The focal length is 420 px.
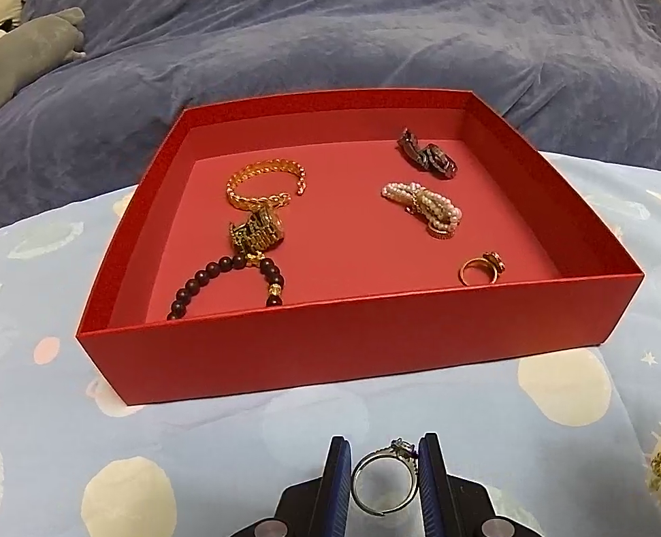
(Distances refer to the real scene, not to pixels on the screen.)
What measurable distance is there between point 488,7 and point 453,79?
465 millimetres

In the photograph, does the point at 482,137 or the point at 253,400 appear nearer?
the point at 253,400

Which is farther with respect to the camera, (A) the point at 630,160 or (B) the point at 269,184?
(A) the point at 630,160

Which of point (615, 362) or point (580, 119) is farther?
point (580, 119)

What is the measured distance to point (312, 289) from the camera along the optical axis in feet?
0.729

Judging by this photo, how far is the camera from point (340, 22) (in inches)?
31.94

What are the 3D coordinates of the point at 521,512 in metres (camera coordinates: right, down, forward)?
(0.071, 0.090, 0.127)

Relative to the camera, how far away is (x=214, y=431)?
16.2cm

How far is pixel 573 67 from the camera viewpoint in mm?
726

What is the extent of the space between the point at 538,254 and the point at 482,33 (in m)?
0.791

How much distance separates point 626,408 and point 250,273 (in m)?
0.208

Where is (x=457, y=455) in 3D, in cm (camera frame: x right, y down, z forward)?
(4.9, 7.3, 14.8)

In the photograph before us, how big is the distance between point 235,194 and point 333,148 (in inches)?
4.06

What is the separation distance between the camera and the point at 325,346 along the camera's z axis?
0.159 metres

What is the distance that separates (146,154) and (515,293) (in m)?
0.765

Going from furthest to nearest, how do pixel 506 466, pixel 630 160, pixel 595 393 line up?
pixel 630 160
pixel 595 393
pixel 506 466

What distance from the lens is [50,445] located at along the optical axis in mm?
157

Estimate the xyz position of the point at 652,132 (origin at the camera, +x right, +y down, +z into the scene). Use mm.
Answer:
(728, -367, 748)

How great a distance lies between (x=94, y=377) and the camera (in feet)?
0.609

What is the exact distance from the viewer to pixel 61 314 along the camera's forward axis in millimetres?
222

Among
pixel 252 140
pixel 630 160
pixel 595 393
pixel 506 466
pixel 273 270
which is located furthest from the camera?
pixel 630 160

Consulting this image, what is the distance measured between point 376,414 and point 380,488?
32 mm

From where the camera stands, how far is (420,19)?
857 mm
